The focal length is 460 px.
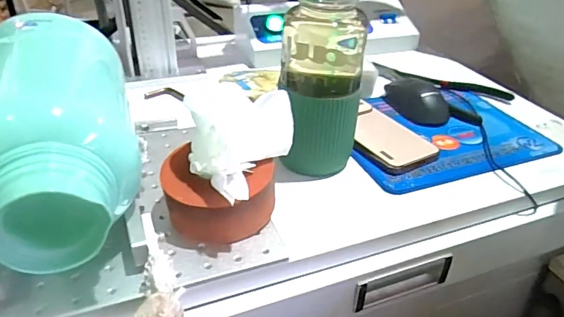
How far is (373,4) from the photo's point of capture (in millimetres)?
847

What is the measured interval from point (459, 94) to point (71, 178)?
54.9cm

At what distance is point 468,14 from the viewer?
1.06 m

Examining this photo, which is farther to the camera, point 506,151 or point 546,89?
point 546,89

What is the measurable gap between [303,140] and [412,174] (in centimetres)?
12.7

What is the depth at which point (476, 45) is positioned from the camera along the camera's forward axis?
1072mm

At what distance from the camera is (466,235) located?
17.99 inches

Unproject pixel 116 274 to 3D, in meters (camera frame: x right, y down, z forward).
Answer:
(-0.132, 0.092, 0.370)

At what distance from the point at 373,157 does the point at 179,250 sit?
241 mm

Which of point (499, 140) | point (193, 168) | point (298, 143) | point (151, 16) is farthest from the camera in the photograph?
point (151, 16)

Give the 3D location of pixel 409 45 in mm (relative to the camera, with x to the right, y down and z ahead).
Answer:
(232, -205, 825)

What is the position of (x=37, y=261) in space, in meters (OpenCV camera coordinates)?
(-0.161, 0.068, 0.308)

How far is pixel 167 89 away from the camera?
672 millimetres

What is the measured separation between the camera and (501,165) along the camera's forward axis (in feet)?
1.67

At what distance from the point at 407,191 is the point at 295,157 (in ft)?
0.42

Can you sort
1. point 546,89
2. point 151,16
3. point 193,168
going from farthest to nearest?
point 546,89, point 151,16, point 193,168

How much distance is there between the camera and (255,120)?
0.41 m

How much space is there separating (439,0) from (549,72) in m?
0.46

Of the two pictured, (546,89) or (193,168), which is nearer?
(193,168)

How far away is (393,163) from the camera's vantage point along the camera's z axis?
1.649 feet

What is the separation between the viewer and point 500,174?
505 mm

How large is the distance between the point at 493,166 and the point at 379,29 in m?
0.39

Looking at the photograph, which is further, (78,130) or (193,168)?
(193,168)
